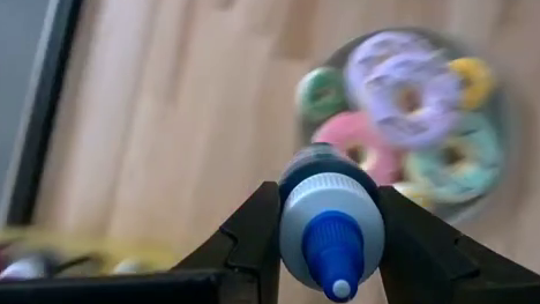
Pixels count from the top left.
Width across the blue cap, please. Measure in millimeters. Leave out the unit.
12
The blue cap length in millimeters? Leave out the unit.
19
